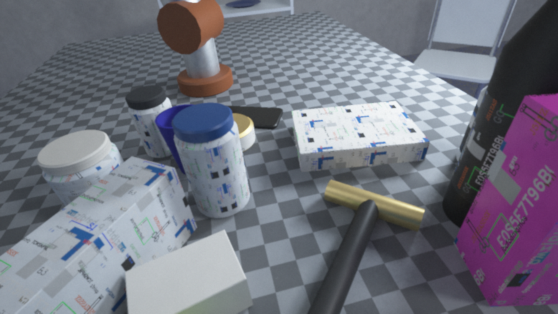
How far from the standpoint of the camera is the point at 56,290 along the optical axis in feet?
0.682

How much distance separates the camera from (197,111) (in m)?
0.317

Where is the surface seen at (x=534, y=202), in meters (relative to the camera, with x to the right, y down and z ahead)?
(0.180, 0.032, 0.204)

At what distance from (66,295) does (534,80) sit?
385 millimetres

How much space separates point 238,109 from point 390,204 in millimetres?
348

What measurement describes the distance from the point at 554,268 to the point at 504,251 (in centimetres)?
3.2

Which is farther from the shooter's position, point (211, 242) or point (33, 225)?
point (33, 225)

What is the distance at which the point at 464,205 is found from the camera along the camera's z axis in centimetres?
31.1

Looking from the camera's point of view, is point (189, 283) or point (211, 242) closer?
point (189, 283)

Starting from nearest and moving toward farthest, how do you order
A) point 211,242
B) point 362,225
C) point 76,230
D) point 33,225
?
point 76,230, point 211,242, point 362,225, point 33,225

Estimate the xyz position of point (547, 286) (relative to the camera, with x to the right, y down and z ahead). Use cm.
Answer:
(22.0, 10.6, 23.7)

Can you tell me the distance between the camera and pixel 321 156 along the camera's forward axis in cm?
40.7

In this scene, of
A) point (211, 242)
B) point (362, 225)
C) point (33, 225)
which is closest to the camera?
point (211, 242)

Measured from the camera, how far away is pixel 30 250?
225 mm

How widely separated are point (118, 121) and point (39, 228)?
385 mm

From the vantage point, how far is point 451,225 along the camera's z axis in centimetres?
33.1

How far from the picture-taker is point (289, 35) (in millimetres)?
979

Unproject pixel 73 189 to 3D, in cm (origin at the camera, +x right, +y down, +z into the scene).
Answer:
(-23.0, 3.7, 32.5)

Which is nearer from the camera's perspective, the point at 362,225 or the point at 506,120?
the point at 506,120

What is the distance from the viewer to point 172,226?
12.25 inches

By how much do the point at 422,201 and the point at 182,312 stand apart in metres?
0.295

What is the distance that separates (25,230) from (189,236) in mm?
219

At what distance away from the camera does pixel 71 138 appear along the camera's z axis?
0.350 metres
